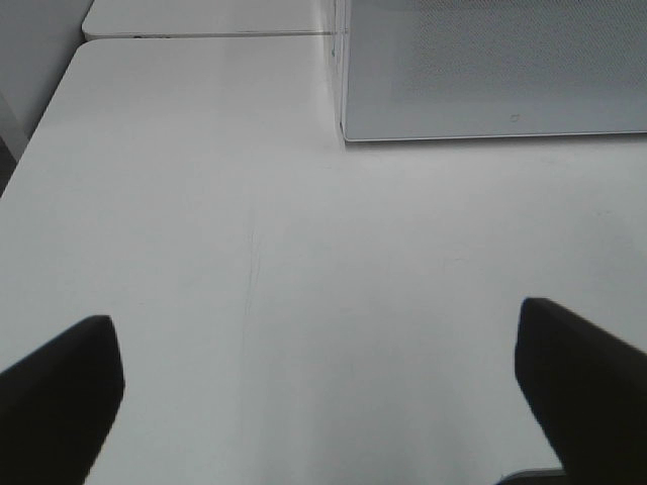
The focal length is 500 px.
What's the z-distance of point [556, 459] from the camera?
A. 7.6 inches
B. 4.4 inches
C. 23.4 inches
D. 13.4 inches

D

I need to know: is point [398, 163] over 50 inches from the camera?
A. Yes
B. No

B

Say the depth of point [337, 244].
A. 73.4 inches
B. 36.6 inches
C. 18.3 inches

C

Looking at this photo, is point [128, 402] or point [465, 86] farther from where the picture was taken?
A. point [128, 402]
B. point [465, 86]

B

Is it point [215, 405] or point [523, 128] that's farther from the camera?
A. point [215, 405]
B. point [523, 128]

B

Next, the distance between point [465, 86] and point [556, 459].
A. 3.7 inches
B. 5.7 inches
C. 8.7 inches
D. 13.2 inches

D

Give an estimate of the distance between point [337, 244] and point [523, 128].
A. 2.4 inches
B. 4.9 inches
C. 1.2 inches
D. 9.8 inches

D

